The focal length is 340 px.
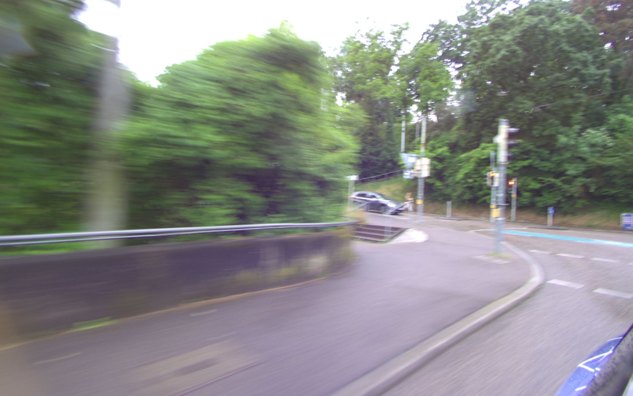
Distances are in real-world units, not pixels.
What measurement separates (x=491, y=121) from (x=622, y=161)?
959cm

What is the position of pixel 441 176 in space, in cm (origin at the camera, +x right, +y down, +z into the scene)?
(1307, -219, 3570)

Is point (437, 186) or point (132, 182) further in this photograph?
point (437, 186)

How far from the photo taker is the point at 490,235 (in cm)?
1193

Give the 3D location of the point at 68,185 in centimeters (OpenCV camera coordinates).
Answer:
(-314, -15, 430)

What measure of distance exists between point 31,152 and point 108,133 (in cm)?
117

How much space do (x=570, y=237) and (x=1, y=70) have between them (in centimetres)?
1632

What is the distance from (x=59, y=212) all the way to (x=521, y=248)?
1059 cm

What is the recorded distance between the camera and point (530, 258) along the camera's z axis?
800 centimetres

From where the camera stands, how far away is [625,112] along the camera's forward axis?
23631mm

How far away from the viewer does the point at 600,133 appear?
78.6 feet

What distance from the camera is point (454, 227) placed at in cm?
1493

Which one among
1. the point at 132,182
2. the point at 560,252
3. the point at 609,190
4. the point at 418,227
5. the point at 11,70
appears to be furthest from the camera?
the point at 609,190

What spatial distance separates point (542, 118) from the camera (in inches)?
1038

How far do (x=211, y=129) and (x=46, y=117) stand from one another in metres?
1.90

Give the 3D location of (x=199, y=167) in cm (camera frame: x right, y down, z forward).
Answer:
(-176, -44, 511)

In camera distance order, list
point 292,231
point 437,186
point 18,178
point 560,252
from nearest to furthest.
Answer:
point 18,178, point 292,231, point 560,252, point 437,186

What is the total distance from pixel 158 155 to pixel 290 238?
2136 millimetres

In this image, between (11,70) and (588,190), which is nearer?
(11,70)

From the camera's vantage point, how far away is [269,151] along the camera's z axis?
528 centimetres

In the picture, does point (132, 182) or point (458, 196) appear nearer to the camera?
point (132, 182)

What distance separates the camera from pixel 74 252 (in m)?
3.29

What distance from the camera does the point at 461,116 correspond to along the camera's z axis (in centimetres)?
3399
